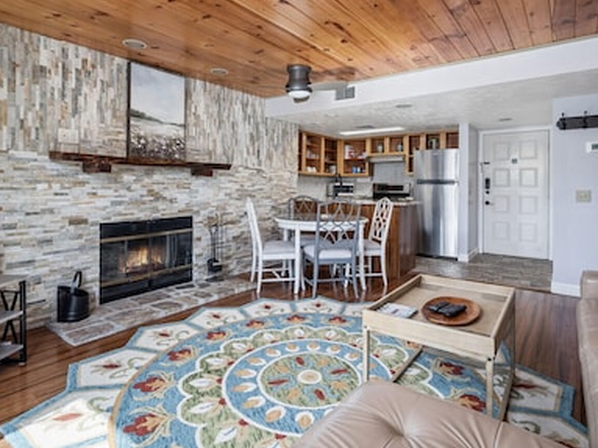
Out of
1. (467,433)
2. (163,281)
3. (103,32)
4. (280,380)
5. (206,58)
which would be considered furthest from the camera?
(163,281)

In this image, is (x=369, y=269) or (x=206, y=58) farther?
(x=369, y=269)

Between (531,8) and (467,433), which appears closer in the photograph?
(467,433)

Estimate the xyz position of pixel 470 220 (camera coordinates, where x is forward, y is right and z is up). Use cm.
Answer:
(587, 272, 10)

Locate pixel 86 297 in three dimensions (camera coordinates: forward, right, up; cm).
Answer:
(319, -176, -58)

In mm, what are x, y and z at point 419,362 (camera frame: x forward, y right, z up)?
(2422, 752, -841)

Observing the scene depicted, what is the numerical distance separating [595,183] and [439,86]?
186 cm

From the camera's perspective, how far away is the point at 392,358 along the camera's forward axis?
8.23 ft

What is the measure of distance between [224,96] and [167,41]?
1.46 meters

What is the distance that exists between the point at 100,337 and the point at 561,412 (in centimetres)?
289

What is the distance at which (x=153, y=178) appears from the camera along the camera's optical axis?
385 centimetres

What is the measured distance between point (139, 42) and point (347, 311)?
2925 millimetres

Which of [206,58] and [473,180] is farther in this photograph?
[473,180]

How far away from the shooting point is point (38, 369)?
2401 millimetres

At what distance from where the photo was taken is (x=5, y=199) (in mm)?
2784

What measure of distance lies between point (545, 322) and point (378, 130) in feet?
12.6

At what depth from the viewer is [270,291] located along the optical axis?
160 inches

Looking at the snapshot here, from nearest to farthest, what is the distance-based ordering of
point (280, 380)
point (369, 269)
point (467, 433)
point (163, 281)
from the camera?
point (467, 433), point (280, 380), point (163, 281), point (369, 269)

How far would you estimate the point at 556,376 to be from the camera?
7.46ft

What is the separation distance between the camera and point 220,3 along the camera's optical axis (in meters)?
2.25

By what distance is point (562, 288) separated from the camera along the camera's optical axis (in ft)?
13.0

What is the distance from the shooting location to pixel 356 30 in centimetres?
263

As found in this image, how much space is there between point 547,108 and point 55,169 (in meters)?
5.18
